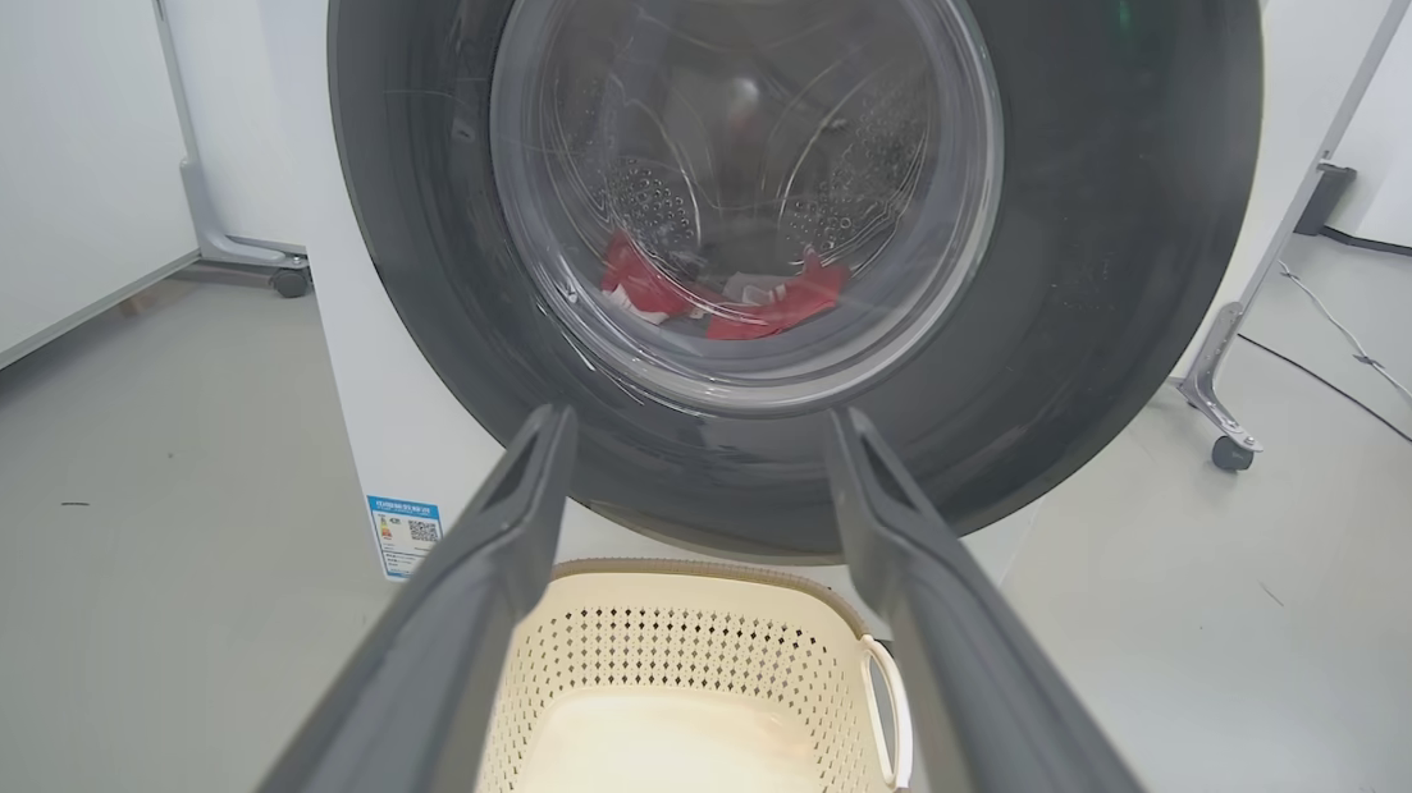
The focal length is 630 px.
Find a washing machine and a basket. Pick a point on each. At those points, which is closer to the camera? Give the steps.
Washing machine: pixel (776, 142), depth ≈ 42.3 cm
Basket: pixel (685, 682), depth ≈ 52.2 cm
Depths: 42.3 < 52.2
Closer: washing machine
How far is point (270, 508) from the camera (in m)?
0.66
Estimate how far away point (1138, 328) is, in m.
0.31
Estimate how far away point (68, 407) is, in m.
0.73
